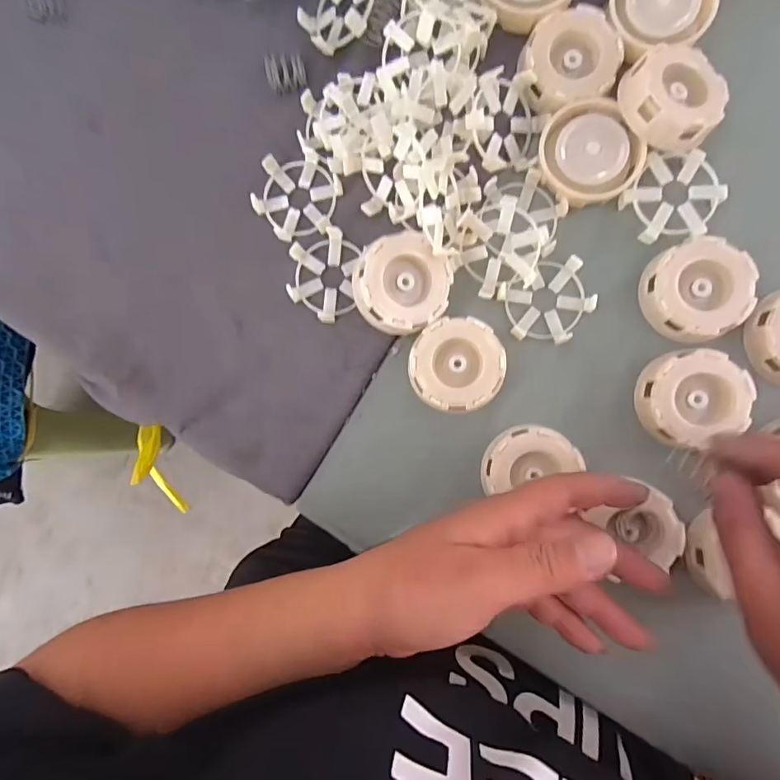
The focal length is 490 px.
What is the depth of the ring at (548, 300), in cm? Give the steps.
Edge pixels: (510, 333), (597, 295)
Actual span ≈ 6.3 cm
Apparent span = √((597 − 510)² + (333 − 295)²) = 95 px
Distance = focal length × actual span ÷ apparent span = 490 × 6.3 ÷ 95 = 32.5 cm
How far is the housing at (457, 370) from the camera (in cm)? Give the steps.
Edge pixels: (407, 364), (506, 364)
Actual span ≈ 6.5 cm
Apparent span = 506 − 407 = 99 px
Distance = focal length × actual span ÷ apparent span = 490 × 6.5 ÷ 99 = 32.2 cm
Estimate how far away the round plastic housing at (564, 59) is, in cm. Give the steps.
Edge pixels: (519, 70), (618, 36)
Actual span ≈ 6.7 cm
Apparent span = √((618 − 519)² + (70 − 36)²) = 105 px
Distance = focal length × actual span ÷ apparent span = 490 × 6.7 ÷ 105 = 31.3 cm
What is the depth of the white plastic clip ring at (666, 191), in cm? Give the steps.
Edge pixels: (619, 196), (728, 196)
Actual span ≈ 6.9 cm
Apparent span = 728 − 619 = 109 px
Distance = focal length × actual span ÷ apparent span = 490 × 6.9 ÷ 109 = 31.0 cm
